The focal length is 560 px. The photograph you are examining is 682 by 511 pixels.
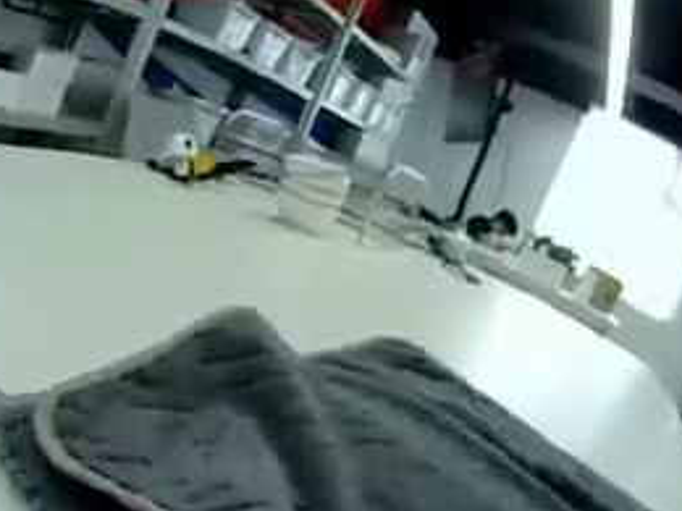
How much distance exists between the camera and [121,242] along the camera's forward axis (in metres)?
0.508

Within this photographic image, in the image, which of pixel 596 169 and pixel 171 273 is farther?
pixel 596 169

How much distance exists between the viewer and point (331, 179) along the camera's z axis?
990 millimetres

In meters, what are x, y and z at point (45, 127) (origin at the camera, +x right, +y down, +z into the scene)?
(-1.188, -0.595, 2.043)

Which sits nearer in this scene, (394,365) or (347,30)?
(394,365)

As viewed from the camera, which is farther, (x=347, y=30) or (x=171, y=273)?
(x=347, y=30)

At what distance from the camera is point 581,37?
16.060 feet

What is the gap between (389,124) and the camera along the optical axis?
5.280 meters

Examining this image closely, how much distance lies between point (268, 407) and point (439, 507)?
9.9cm

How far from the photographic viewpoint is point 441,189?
619.2 cm

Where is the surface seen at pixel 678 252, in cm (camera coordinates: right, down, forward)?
(371.4, -23.9, 538.0)

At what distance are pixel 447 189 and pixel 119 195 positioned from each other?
5672mm

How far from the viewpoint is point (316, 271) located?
71.5 centimetres

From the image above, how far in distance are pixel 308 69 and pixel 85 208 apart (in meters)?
3.220

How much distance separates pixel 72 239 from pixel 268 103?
396.8cm

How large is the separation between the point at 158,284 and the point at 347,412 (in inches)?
8.12

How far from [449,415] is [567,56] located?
6030mm

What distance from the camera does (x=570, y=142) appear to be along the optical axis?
5.955 metres

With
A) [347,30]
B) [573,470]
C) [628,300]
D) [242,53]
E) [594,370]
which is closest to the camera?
[573,470]

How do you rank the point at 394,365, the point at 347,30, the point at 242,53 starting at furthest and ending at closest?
the point at 347,30 → the point at 242,53 → the point at 394,365

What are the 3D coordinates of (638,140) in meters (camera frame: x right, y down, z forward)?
(3.339, -1.486, 5.620)

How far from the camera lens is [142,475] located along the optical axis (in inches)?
6.62

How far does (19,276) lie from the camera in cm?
34.2
